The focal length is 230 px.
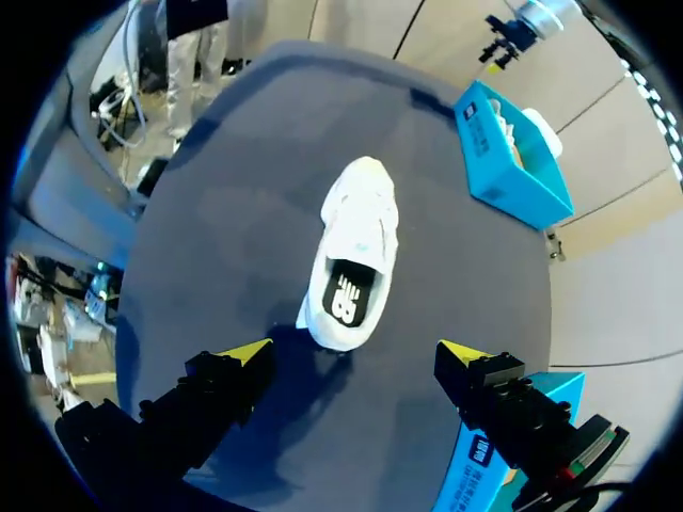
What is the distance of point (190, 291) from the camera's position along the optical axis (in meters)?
0.264

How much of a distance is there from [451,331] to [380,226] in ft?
0.769

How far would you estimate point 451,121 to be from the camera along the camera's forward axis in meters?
0.519

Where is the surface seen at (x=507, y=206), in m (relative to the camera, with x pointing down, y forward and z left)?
(-0.135, 0.441, -0.363)

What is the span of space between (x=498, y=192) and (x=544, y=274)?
29.4cm

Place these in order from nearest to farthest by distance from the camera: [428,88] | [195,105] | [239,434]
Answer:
1. [239,434]
2. [195,105]
3. [428,88]

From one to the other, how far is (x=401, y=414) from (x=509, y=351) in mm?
274

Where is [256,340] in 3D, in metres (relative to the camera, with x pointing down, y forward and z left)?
(0.108, 0.275, 0.137)

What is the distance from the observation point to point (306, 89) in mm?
417

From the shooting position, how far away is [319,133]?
15.20 inches

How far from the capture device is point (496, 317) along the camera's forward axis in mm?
384

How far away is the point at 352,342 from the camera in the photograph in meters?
0.221

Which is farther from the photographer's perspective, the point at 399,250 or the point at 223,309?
the point at 399,250

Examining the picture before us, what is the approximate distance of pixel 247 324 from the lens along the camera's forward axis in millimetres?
277

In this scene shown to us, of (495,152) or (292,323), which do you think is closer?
(292,323)

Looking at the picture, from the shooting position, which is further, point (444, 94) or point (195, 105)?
point (444, 94)

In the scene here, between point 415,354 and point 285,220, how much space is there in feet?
0.956

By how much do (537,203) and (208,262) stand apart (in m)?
0.671

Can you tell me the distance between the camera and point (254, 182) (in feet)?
1.083

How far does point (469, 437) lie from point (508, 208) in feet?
1.665

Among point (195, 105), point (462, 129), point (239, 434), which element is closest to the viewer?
point (239, 434)

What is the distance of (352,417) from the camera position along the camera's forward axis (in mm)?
276

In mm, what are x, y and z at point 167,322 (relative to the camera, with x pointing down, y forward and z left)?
(91, 240, 286)
